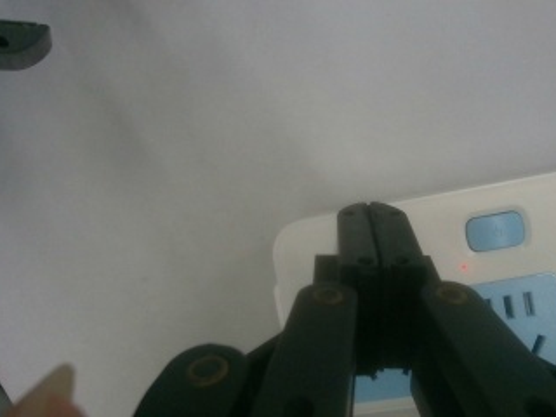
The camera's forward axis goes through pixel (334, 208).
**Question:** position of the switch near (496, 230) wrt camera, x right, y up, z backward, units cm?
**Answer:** (5.2, -0.7, -12.1)

